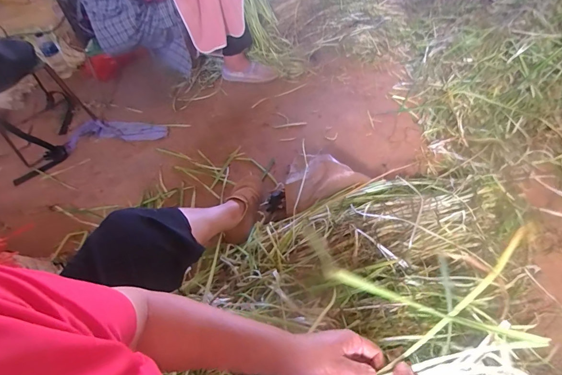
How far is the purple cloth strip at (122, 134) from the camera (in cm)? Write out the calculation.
Edges: (65, 145), (168, 131)
Actual span ≈ 39.9 cm
Span in the image = √((168 − 65)² + (145 − 131)²) = 104 px
Focal length ≈ 340 px
Depth = focal length × actual span / span in the image = 340 × 39.9 / 104 = 130.4 cm
